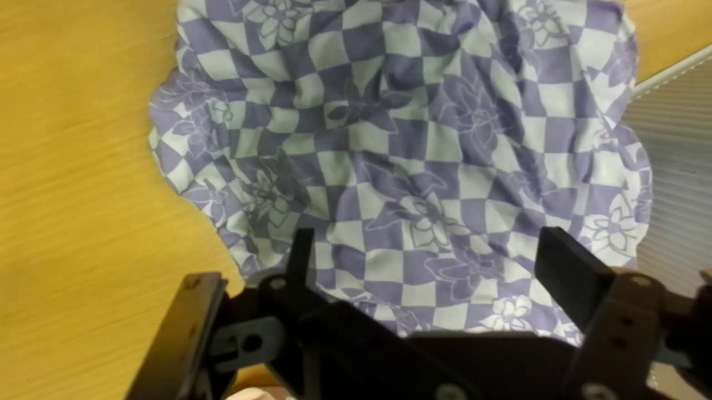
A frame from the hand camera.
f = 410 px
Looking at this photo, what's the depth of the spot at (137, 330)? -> 0.258 metres from the camera.
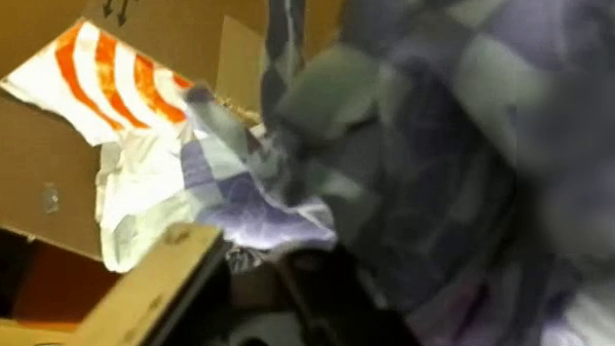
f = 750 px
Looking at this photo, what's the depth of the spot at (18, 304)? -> 2.478 metres from the camera.
